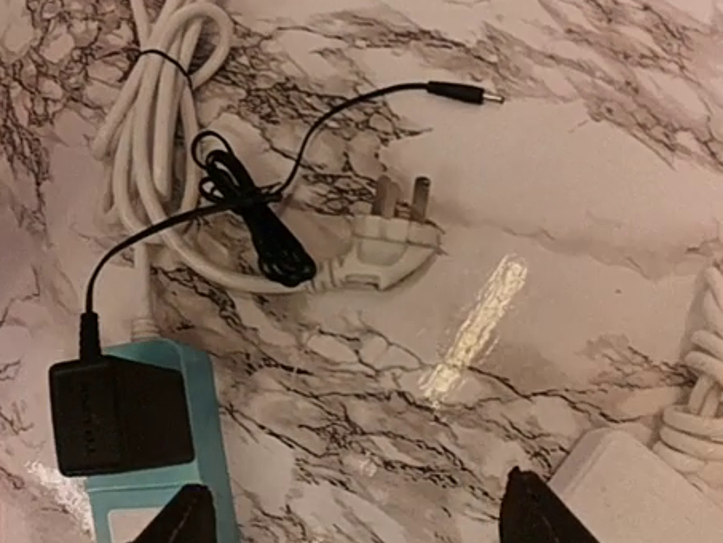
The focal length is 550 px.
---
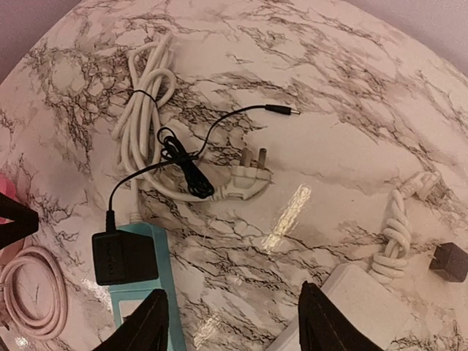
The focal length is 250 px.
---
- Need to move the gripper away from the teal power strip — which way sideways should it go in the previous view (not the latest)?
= right
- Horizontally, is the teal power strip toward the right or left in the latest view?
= left
